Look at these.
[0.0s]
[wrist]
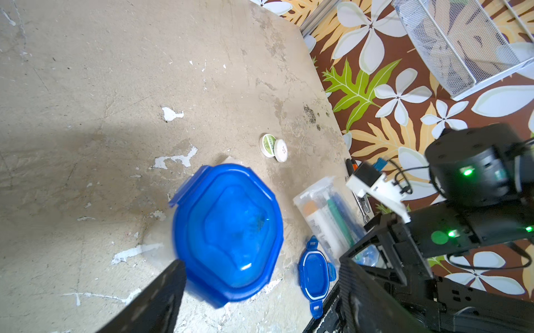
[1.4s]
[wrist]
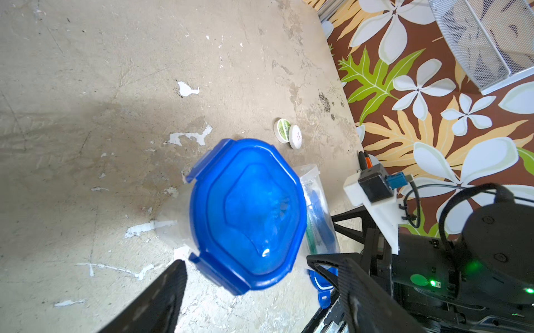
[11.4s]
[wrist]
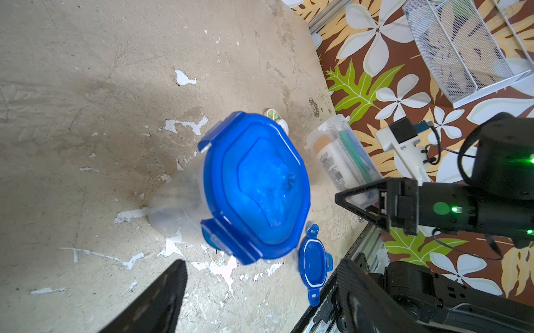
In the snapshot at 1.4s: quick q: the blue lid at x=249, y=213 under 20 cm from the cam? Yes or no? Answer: Yes
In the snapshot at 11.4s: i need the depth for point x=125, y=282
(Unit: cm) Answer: 16.8 cm
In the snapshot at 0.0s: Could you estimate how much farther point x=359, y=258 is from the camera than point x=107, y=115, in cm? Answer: 3.5 cm
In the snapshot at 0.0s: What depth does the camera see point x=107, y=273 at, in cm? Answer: 18.7 cm
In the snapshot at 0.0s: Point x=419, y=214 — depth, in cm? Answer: 25.1 cm
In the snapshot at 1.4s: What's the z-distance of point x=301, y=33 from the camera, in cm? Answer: 53.8 cm
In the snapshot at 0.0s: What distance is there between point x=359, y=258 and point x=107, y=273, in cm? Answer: 30.0 cm
